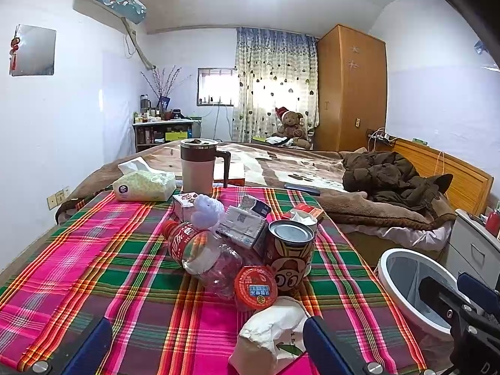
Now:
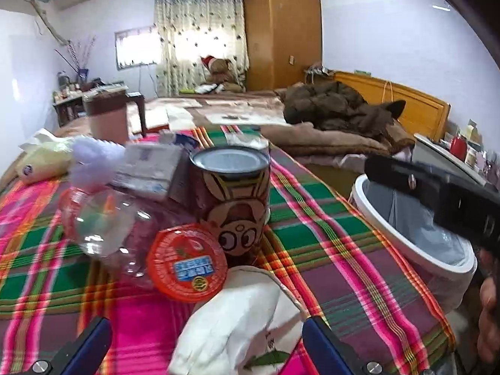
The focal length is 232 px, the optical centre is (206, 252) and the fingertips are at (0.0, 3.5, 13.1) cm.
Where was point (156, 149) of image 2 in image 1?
[249, 216]
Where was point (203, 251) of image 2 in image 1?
[266, 282]
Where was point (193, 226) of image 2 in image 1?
[263, 267]
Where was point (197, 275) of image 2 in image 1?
[260, 294]
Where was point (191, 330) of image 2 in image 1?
[252, 320]
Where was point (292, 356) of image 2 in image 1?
[303, 354]
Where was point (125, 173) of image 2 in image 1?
[227, 226]
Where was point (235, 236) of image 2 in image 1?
[285, 278]
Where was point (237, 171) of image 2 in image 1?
[294, 241]
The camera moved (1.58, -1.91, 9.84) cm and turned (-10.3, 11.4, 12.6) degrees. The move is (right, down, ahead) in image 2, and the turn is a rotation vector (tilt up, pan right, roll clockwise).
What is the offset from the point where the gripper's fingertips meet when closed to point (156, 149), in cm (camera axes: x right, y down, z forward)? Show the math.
Same point in image 1: (249, 216)
Lens distortion: too large to triangulate
Depth by eye ≈ 13.6 cm
Right of the camera ≈ -3.2 cm
Down from the camera ≈ -6.6 cm
Offset = (right, down, depth) - fingertips = (-3.2, -6.6, 13.6) - (0.0, 3.5, 13.1) = (-3.2, -10.1, 0.5) cm
Between the fingers? no
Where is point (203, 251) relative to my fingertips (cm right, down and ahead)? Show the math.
Same point in image 1: (266, 282)
Lens distortion: small
With the camera's turn undone = (266, 282) rotated by (10.3, -11.4, -12.6) degrees = (219, 232)
Shift in y = 232 - 251 = -19 px
Pixels from centre = 232 - 252 = -20 px
Depth = (focal length × move down - pixels from centre × move ahead) / shift = (232 × (-1.91) - (-20) × 9.84) / (-19) = (-443.12 - (-196.8)) / (-19) = -246.32 / (-19) = 13.0 cm
Right of the camera = (x - centre x) × depth / focal length = (203 - 206) × 13.0 / 232 = -0.2 cm
Down from the camera = (y - centre y) × depth / focal length = (251 - 252) × 13.0 / 232 = -0.1 cm
Offset = (right, down, depth) - fingertips = (-0.2, -0.1, 13.0) - (0.0, 3.5, 13.1) = (-0.2, -3.6, -0.1) cm
Between the fingers? no
